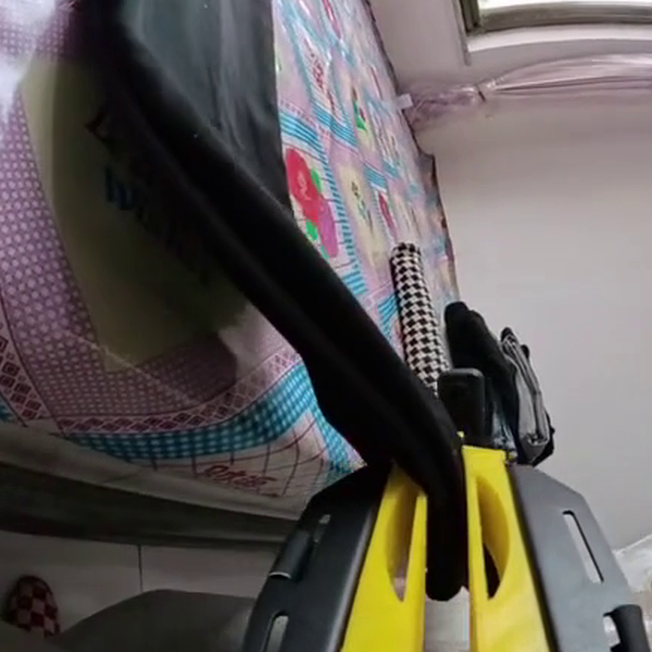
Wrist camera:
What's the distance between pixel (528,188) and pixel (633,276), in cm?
Roughly 66.5 centimeters
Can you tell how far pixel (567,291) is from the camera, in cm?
Roughly 150.2 centimeters
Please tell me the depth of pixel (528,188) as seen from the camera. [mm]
Roughly 1827 millimeters
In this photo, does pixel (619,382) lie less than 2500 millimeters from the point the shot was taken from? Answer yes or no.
Yes
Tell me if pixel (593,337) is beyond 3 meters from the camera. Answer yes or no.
No
